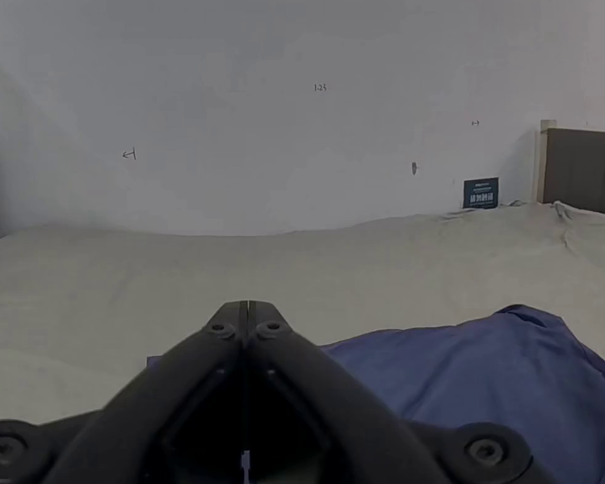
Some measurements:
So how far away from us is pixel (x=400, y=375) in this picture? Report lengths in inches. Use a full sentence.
Looking through the camera, pixel (x=400, y=375) is about 19.0 inches away.
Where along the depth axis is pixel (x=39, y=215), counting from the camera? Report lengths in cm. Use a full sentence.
The distance from the camera to pixel (x=39, y=215) is 105.7 centimetres.
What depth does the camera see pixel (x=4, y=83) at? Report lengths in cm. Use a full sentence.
Pixel (x=4, y=83) lies at roughly 86.0 centimetres from the camera.
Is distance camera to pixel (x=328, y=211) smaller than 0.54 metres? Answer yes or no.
no
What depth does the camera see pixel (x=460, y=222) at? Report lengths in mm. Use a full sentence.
Seen from the camera, pixel (x=460, y=222) lies at a depth of 1123 millimetres.
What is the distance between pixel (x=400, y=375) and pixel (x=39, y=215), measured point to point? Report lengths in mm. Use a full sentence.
A string stretched from pixel (x=400, y=375) to pixel (x=39, y=215) would measure 1263 millimetres.
